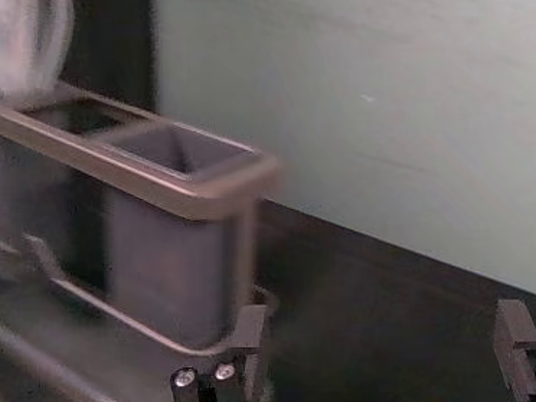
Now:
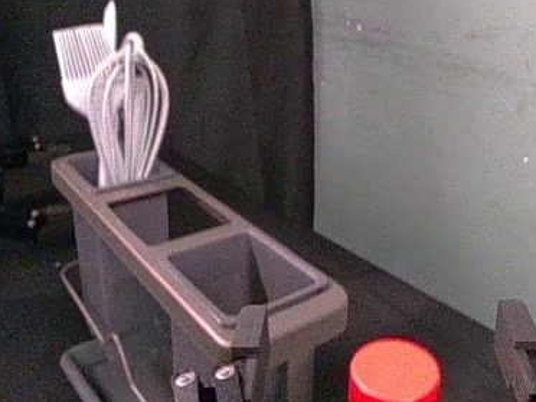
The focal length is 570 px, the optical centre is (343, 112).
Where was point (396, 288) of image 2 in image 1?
[272, 208]
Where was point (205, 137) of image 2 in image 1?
hidden
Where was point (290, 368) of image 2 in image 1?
[246, 220]
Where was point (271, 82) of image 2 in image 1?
[108, 34]
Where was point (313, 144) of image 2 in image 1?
[154, 98]
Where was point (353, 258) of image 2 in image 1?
hidden
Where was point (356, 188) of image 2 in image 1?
hidden
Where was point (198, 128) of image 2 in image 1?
hidden
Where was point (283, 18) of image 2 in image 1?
out of view
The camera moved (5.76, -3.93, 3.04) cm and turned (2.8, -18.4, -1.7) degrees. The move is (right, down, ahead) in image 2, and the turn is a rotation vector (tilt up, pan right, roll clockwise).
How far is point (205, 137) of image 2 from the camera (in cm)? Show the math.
Match in image 1: hidden, so can't triangulate
Depth ≈ 103.9 cm
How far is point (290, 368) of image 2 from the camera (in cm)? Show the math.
Match in image 1: (246, 220)
Lens distortion: small
With the camera's turn undone = (246, 220) rotated by (-2.8, 18.4, 1.7) degrees = (427, 249)
Disparity in x = 427 - 290 = 137 px
Pixels from centre = 427 - 343 = 84 px
Depth = (focal length × move right - pixels from centre × move ahead) / disparity = (570 × 5.76 - 84 × 3.04) / 137 = (3283.2 - 255.36) / 137 = 3027.84 / 137 = 22.1 cm
